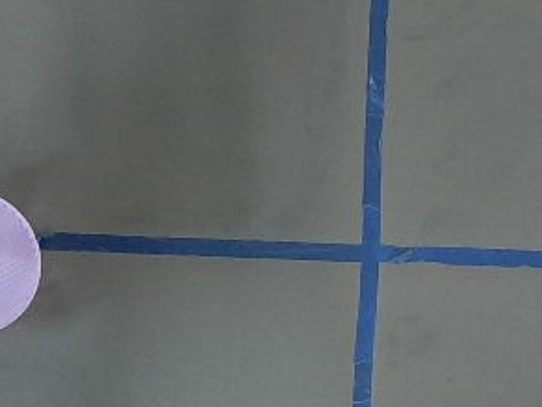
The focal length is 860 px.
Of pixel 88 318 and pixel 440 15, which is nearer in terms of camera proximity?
pixel 440 15

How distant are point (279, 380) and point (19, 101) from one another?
21.1cm

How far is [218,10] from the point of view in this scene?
0.470m

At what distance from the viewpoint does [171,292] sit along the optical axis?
0.489m

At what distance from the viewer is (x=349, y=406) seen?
0.490 m

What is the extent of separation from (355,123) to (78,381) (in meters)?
0.213

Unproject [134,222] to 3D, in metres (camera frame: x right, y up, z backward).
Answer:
(-0.075, -0.010, -0.486)

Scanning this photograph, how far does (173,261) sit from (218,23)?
133mm

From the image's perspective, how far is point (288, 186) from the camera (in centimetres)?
47.9

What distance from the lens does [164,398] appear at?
0.496 metres

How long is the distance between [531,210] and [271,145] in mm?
149

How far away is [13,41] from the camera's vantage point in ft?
1.572

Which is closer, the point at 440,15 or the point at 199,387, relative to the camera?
the point at 440,15

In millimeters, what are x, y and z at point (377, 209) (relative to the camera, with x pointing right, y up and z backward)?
(59, -3, -478)

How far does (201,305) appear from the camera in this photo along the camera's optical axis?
489mm

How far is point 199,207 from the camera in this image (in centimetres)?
48.3

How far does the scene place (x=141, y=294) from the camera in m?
0.490

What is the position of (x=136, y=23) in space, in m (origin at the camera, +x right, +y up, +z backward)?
(-0.073, 0.098, -0.474)

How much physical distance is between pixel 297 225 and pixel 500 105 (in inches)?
5.13

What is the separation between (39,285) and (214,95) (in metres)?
0.144
